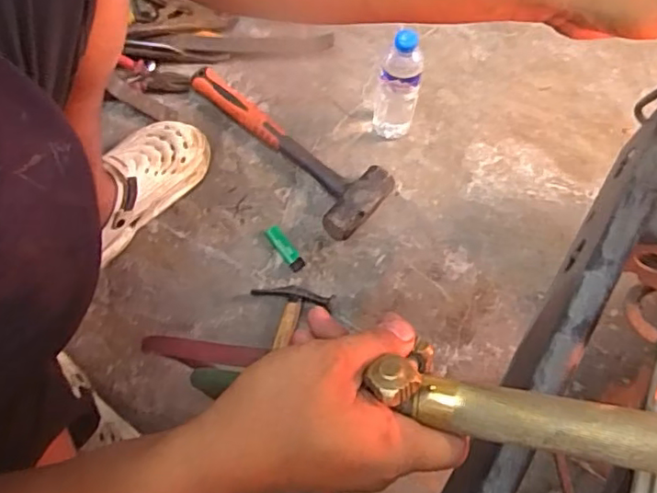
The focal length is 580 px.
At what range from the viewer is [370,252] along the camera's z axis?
0.899m

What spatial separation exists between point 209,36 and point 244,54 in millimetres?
70

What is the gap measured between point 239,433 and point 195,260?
0.632m

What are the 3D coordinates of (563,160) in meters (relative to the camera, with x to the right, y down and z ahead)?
(0.389, -0.142, 0.960)

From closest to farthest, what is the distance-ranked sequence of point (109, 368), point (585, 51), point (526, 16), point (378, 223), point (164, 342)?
point (526, 16) → point (164, 342) → point (109, 368) → point (378, 223) → point (585, 51)

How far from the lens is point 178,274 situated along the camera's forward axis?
2.903 feet

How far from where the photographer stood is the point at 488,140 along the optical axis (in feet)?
3.187

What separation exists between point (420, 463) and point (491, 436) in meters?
0.040

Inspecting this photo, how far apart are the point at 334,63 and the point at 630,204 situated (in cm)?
67.8

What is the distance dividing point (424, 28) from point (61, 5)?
65.3 cm

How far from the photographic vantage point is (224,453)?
28.5 cm

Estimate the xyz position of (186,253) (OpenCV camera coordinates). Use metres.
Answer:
(-0.218, 0.011, 0.896)

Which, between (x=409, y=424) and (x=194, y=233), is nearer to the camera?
(x=409, y=424)

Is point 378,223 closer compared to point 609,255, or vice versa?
point 609,255

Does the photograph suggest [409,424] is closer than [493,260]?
Yes

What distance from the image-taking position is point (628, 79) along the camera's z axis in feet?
3.338

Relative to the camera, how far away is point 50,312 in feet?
1.448

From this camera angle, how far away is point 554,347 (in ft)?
1.421

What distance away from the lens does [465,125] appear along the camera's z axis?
0.979 m

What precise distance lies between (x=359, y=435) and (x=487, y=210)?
701 mm

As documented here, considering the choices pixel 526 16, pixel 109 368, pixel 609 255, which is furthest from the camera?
pixel 109 368

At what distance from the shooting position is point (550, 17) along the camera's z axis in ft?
1.066

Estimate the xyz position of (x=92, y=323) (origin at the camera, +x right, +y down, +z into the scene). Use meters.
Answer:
(-0.348, 0.113, 0.856)
